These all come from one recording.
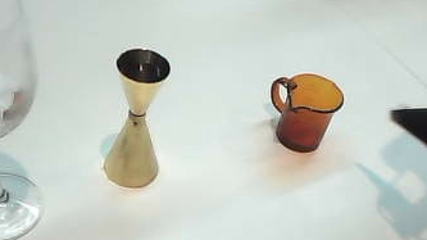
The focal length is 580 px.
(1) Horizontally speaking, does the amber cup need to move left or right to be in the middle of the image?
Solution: left
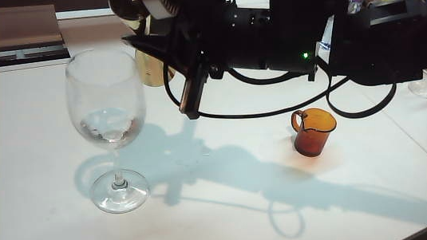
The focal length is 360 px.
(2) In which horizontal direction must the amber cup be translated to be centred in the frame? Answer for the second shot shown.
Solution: left
